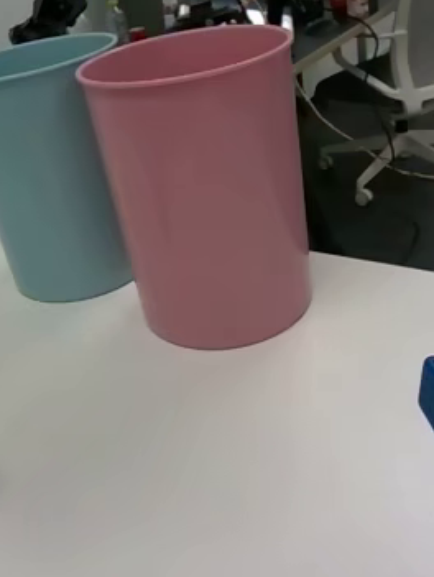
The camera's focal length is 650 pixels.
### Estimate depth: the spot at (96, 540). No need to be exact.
39 centimetres

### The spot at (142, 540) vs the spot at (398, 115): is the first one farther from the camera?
No

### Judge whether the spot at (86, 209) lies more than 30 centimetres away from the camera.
Yes

